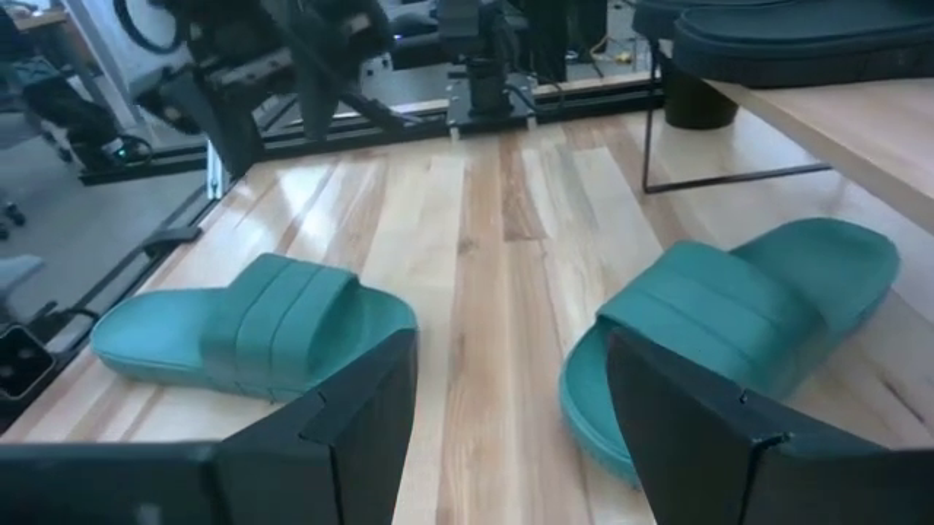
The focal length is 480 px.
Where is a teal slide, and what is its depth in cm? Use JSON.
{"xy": [753, 308], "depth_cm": 24.3}
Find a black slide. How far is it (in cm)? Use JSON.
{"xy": [809, 43], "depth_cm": 23.8}
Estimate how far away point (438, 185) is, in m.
0.56
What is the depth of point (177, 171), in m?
0.71
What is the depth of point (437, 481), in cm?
26.0
